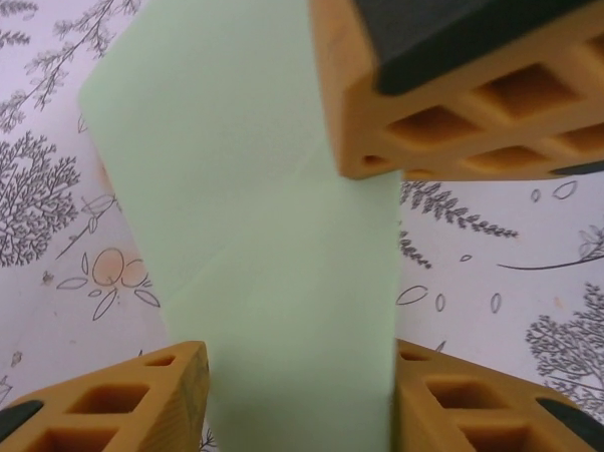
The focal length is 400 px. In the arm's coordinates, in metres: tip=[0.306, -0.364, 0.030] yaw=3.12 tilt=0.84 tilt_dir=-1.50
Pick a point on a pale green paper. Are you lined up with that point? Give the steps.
Pale green paper: pixel (270, 254)
Going straight down, the gripper lands at: (288, 359)
Offset right in the image ≈ -0.005 m
Offset up in the image ≈ 0.027 m
Image right, in the arm's axes = (cos(yaw), sin(yaw)) = (cos(3.12), sin(3.12)) = (-1.000, 0.022)
Image up, in the arm's axes = (-sin(yaw), cos(yaw)) = (-0.022, -1.000)
Move = offset right × image right + offset up × image up = -0.005 × (-1.000, 0.022) + 0.027 × (-0.022, -1.000) = (0.004, -0.027) m
Target = tip + move = (0.306, -0.364) + (0.004, -0.027) = (0.310, -0.391) m
Distance to move = √(0.004² + (-0.027)²) = 0.027 m
Lined up (within 0.02 m)? 0.027 ≥ 0.02, so no
